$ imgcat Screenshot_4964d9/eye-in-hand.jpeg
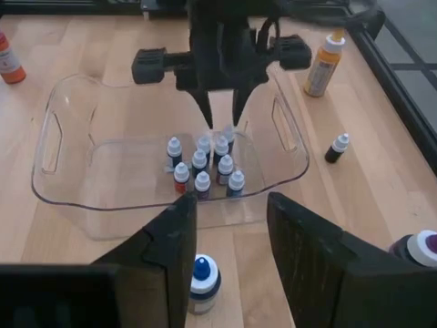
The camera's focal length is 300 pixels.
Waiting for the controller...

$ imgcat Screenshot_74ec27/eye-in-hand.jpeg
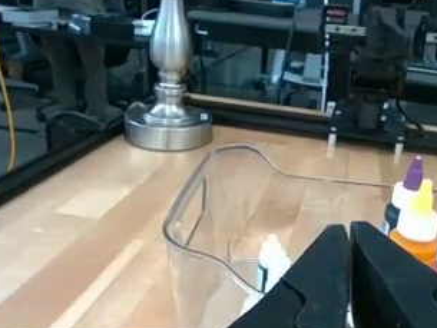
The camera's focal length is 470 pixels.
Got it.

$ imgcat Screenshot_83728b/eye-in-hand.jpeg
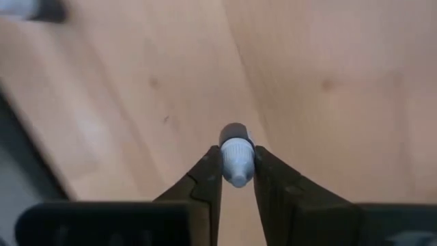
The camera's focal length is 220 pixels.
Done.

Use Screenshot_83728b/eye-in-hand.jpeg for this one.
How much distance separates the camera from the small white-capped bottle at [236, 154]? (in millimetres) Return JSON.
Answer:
{"estimate_mm": 96}
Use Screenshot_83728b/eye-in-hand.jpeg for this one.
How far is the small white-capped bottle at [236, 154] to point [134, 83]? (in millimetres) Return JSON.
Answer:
{"estimate_mm": 111}
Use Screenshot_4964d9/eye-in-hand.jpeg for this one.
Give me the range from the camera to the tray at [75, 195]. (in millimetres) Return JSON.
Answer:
{"estimate_mm": 358}
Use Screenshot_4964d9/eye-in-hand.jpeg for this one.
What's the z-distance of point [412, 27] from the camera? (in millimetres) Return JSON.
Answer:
{"estimate_mm": 2571}
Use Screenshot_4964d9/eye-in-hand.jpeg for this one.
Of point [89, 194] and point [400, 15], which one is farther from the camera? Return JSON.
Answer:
{"estimate": "point [400, 15]"}
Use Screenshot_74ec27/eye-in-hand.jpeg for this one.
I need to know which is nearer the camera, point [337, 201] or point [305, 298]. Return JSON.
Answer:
{"estimate": "point [305, 298]"}
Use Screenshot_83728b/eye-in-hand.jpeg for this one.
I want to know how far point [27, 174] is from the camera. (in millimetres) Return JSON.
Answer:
{"estimate_mm": 201}
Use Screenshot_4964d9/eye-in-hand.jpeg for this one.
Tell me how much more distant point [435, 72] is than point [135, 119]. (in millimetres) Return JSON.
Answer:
{"estimate_mm": 1742}
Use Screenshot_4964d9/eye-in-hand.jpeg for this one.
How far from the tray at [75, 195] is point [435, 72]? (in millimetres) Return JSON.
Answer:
{"estimate_mm": 2602}
